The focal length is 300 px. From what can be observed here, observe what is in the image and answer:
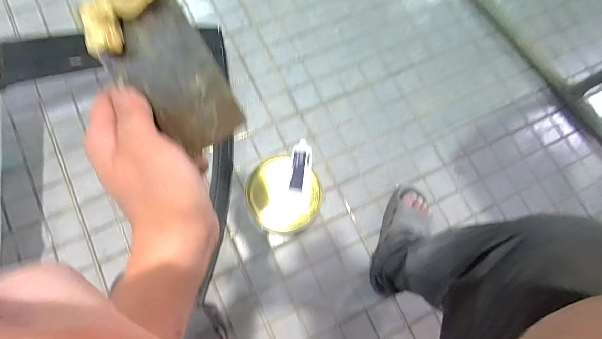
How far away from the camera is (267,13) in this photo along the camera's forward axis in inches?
36.24

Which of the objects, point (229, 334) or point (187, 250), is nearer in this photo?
point (187, 250)

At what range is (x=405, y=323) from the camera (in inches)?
29.56

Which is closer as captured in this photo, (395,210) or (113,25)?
(113,25)

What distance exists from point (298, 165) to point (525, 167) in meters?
0.760

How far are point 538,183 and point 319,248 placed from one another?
707mm

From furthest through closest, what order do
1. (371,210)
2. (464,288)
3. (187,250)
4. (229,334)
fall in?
1. (371,210)
2. (229,334)
3. (464,288)
4. (187,250)

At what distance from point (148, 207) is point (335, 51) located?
85.4 cm

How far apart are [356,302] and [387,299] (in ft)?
0.260

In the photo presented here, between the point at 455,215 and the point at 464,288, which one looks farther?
the point at 455,215

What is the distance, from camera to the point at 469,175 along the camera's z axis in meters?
0.879

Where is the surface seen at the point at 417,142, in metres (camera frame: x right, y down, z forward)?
(0.335, -0.078, 0.858)

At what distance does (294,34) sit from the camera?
2.989 ft

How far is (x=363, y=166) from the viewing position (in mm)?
828

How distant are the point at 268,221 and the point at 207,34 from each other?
1.800 ft

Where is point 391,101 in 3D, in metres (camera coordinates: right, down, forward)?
(0.270, -0.201, 0.890)

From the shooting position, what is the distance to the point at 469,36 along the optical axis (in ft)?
3.161

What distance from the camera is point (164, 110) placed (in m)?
0.214

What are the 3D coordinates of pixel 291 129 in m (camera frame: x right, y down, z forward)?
(-0.026, -0.111, 0.838)

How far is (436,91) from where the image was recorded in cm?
92.4

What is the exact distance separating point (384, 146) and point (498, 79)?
43.8cm

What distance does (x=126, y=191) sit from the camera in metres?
0.174

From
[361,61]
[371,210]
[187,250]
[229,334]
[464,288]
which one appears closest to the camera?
[187,250]
